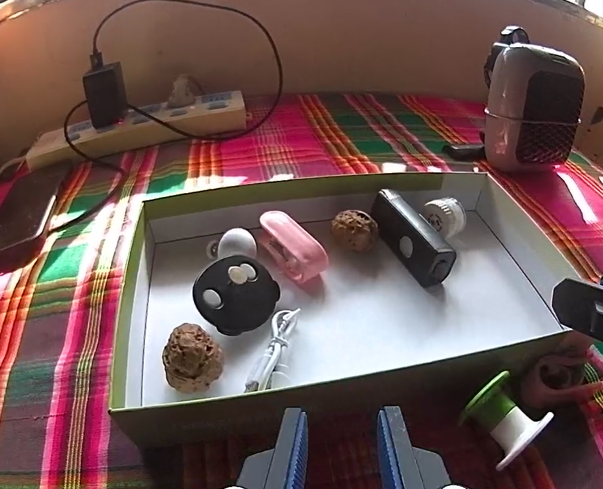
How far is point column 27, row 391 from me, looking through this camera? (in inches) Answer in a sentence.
The z-distance from the camera to point column 27, row 391 is 7 inches.
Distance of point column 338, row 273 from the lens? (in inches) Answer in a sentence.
The depth of point column 338, row 273 is 9 inches.
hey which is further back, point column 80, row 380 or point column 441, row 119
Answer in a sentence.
Of point column 80, row 380 and point column 441, row 119, the more distant from the viewpoint is point column 441, row 119.
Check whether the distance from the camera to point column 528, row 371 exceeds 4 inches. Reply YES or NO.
YES
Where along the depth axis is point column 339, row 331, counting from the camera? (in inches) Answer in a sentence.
From the viewpoint of this photo, point column 339, row 331 is 8 inches away.
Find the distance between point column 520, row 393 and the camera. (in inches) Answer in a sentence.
From the viewpoint of this photo, point column 520, row 393 is 7 inches away.
